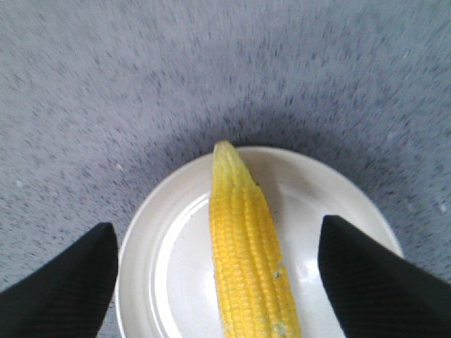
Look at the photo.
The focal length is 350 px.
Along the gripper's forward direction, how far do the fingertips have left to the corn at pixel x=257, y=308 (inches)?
The corn at pixel x=257, y=308 is 2.3 in ahead.
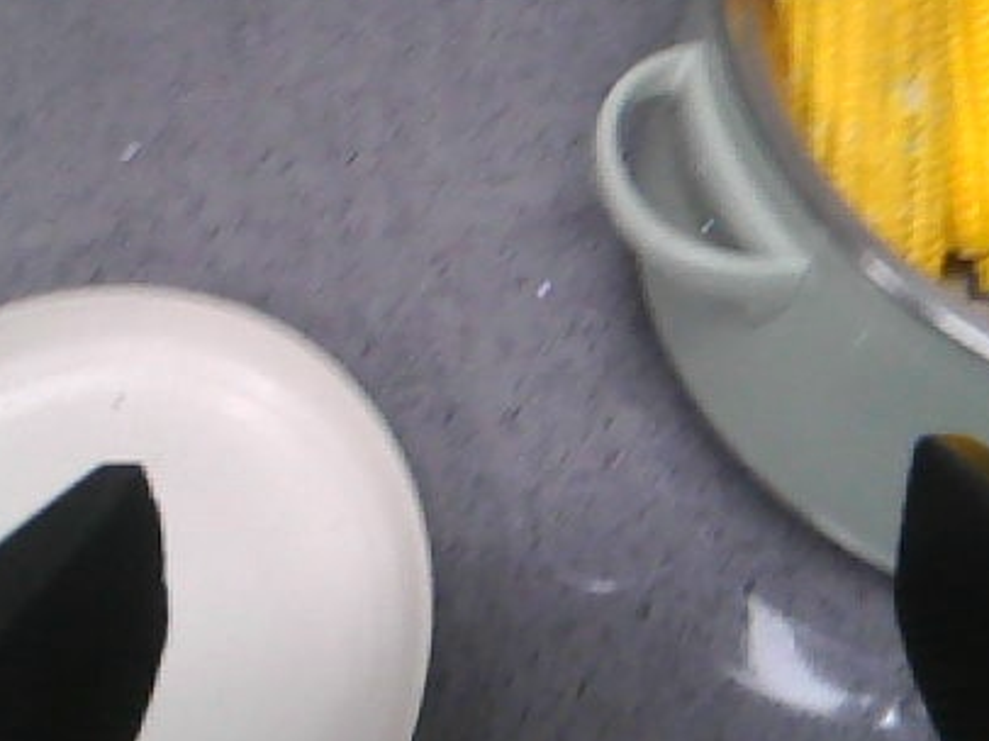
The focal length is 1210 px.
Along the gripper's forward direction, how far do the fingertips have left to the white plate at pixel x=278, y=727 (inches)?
The white plate at pixel x=278, y=727 is 6.2 in ahead.
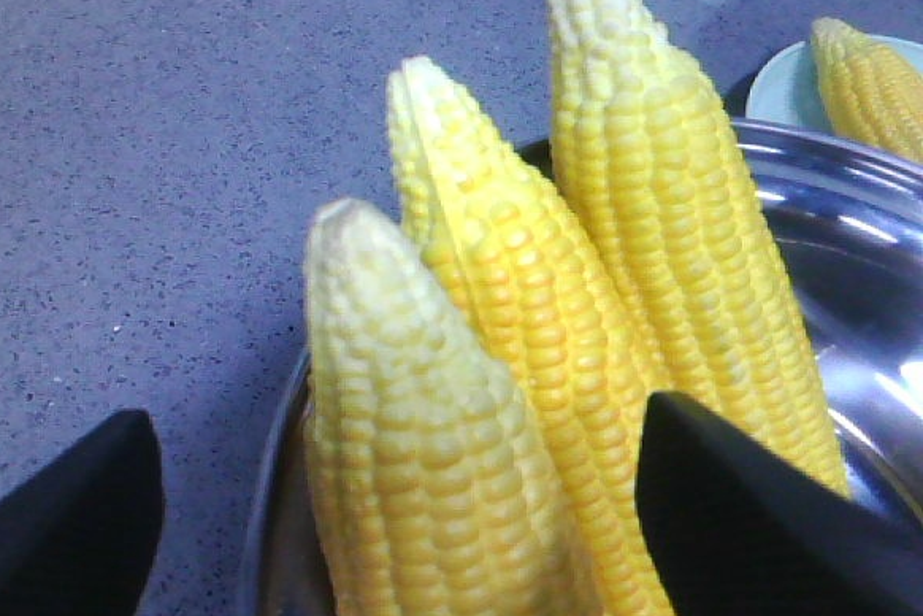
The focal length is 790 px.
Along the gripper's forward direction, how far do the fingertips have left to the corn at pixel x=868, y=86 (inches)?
The corn at pixel x=868, y=86 is 10.9 in ahead.
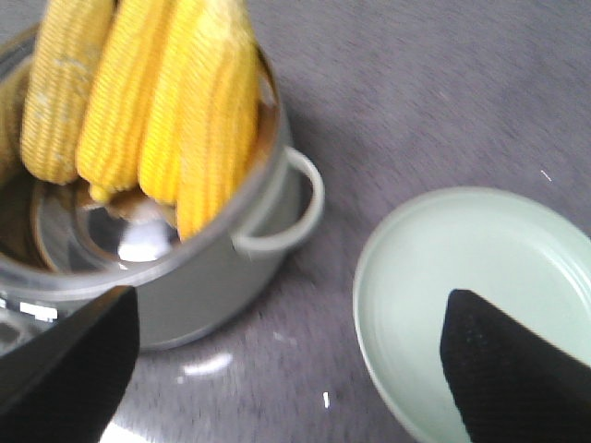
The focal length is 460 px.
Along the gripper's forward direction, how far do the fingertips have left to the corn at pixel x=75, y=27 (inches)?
The corn at pixel x=75, y=27 is 9.3 in ahead.
